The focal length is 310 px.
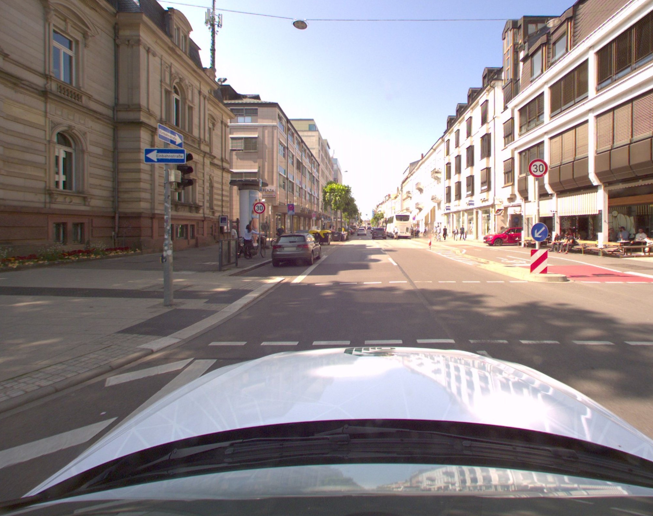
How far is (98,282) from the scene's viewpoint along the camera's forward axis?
30.8ft

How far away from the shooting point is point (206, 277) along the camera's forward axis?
10574 millimetres

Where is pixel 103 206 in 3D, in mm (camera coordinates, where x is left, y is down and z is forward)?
(10802, -2590, 16852)

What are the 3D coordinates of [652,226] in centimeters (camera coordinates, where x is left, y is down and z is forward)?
(-1716, -157, 1438)

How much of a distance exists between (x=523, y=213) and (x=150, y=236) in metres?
25.0

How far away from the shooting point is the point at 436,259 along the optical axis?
1577cm

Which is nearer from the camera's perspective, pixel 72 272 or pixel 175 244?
pixel 72 272

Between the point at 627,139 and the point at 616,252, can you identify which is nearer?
the point at 627,139

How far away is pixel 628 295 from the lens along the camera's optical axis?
21.5 feet

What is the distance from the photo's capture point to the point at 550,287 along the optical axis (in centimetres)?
752

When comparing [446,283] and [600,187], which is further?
[600,187]

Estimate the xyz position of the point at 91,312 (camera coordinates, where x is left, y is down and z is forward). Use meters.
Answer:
(4.15, 0.93, 6.37)

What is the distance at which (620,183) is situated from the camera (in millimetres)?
13452

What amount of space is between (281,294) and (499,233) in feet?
75.0

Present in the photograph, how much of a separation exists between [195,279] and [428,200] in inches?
2026

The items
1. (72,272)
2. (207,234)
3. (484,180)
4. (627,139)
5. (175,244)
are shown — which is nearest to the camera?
(72,272)

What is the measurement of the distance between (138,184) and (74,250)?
14.2 feet

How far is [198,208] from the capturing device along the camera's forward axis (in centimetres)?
2233

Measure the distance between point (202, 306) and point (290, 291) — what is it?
2.16m

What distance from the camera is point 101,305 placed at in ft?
22.9

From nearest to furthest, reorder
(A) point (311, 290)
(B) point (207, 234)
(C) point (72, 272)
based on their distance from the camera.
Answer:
(A) point (311, 290)
(C) point (72, 272)
(B) point (207, 234)

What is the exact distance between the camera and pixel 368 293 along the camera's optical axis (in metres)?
7.64

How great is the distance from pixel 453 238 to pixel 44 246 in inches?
1341
